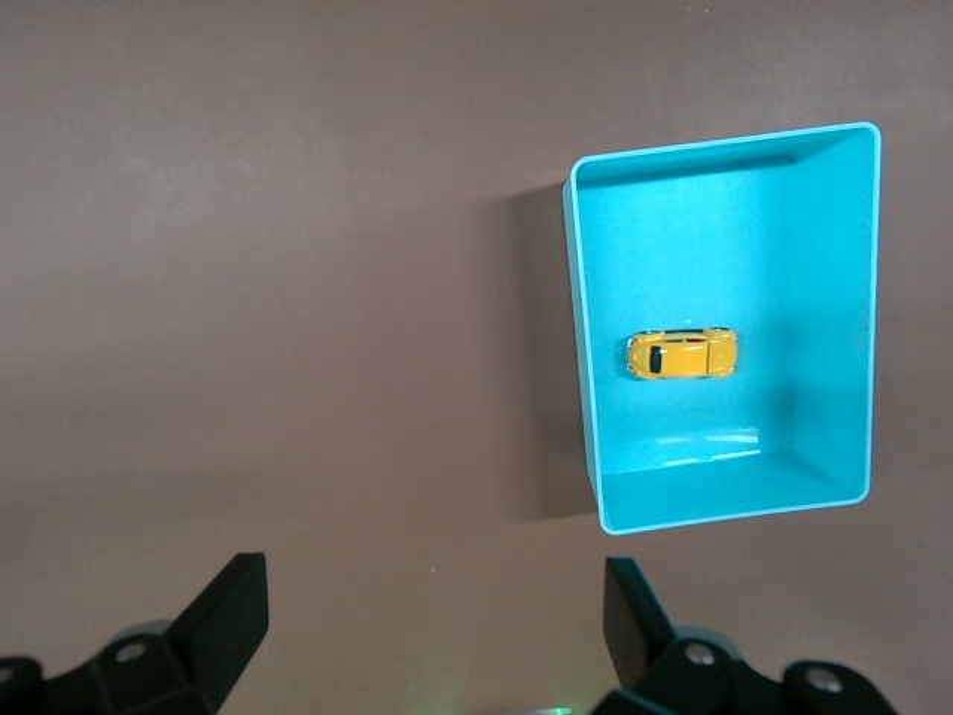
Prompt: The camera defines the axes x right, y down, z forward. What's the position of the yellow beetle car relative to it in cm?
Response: 16.5, -0.6, 53.6

